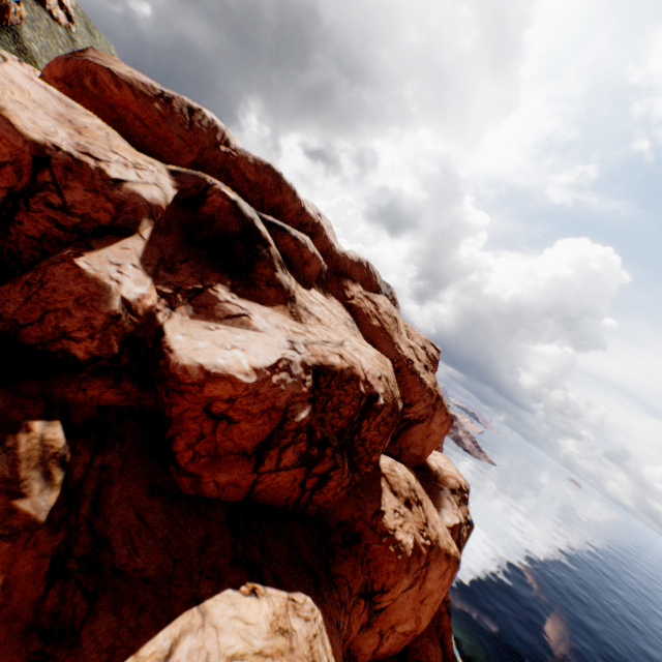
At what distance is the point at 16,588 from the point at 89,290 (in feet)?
31.7

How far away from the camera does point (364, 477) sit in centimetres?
2094

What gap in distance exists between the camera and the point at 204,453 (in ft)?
47.3

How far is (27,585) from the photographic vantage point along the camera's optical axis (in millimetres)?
9312

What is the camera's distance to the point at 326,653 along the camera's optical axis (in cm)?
1271

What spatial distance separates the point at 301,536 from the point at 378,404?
7.99 metres

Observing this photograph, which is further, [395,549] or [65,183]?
[395,549]

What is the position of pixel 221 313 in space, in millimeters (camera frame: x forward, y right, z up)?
(17547, -5785, 905)

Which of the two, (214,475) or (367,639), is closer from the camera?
(214,475)

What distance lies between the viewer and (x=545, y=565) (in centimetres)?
7900

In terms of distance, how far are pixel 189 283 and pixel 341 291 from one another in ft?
53.1

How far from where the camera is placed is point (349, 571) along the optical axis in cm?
1888

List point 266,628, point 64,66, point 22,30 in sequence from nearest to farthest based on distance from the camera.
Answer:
point 266,628 < point 64,66 < point 22,30

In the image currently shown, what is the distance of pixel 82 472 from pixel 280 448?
25.1 feet

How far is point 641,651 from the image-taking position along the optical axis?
6756cm

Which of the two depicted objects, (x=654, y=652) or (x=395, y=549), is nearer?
(x=395, y=549)

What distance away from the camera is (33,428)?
1091 cm

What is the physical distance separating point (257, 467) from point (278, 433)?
5.70 feet

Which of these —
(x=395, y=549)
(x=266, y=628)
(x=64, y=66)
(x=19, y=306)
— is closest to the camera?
(x=266, y=628)

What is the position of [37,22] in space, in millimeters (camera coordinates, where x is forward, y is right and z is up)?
(50594, -44823, 47194)

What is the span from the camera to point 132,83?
22.1m

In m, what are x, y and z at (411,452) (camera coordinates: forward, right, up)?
(38.22, 9.26, -14.03)

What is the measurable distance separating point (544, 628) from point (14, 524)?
247ft
